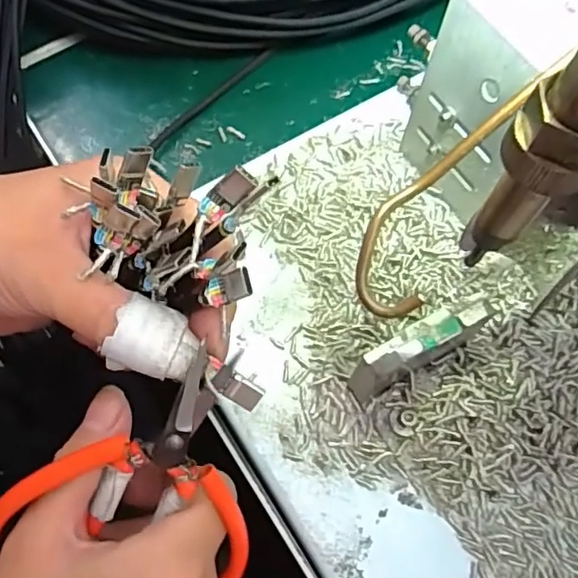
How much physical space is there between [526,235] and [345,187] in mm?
110

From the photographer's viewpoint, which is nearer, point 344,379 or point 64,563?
point 64,563

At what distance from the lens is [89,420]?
17.8 cm

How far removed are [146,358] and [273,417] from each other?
0.084 metres

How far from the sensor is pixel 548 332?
248 mm

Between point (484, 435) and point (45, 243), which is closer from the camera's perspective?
point (45, 243)

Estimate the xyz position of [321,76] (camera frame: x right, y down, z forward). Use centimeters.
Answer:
(1.5, -11.1, 32.5)

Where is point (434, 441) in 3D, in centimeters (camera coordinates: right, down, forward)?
(5.5, 6.0, 22.8)

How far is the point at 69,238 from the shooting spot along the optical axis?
0.173m

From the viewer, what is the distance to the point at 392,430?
0.758ft

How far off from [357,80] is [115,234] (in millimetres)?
202

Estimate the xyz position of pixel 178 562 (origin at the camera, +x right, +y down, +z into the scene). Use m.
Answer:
(-0.032, 0.080, 0.162)

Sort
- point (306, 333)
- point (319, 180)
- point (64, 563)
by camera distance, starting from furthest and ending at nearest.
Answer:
point (319, 180) > point (306, 333) > point (64, 563)

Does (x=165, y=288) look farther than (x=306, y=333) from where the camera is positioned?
No

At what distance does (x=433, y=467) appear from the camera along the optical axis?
0.743 feet

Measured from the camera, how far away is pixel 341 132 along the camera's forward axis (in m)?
0.295

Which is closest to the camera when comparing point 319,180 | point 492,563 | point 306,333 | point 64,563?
point 64,563

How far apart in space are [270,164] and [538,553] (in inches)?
7.77

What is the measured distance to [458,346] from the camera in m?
0.241

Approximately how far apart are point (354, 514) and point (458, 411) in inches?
2.22

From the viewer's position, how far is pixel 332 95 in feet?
1.057

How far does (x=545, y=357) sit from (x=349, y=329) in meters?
0.077

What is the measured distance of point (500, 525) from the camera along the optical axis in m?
0.221
